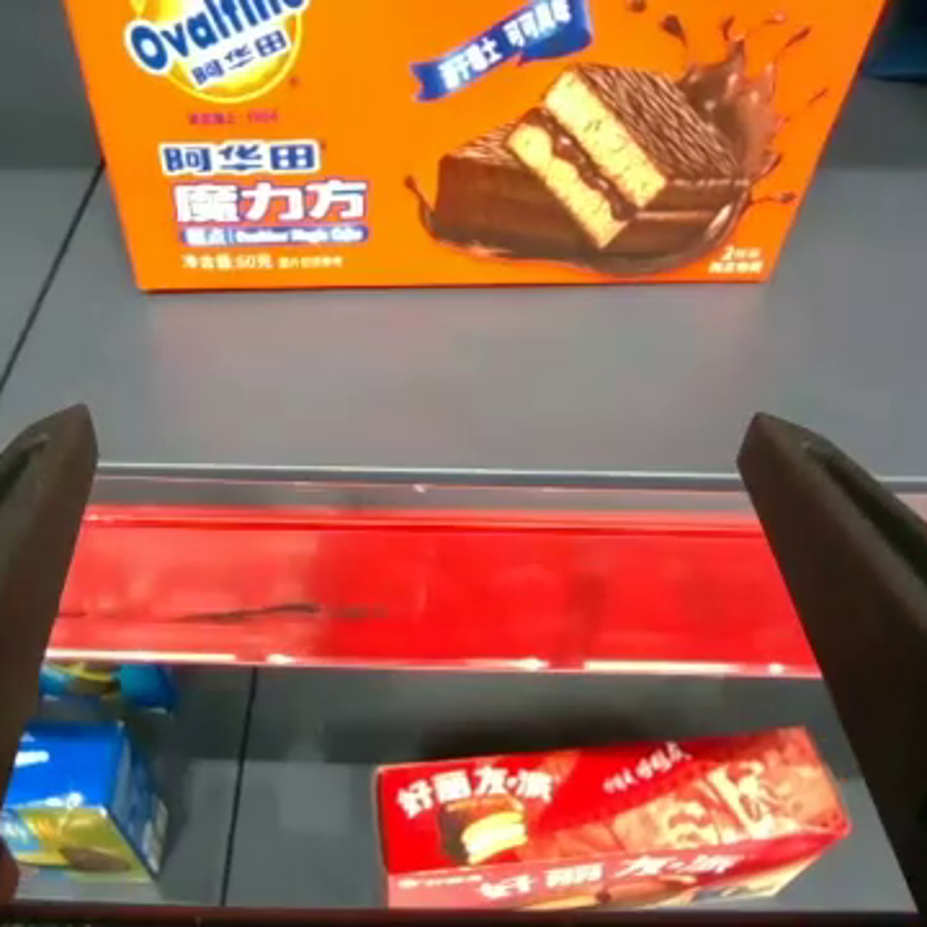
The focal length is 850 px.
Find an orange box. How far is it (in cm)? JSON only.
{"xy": [472, 130], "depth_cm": 21.8}
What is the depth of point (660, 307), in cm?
24.6
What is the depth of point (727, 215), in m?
0.234
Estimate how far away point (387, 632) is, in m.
0.212
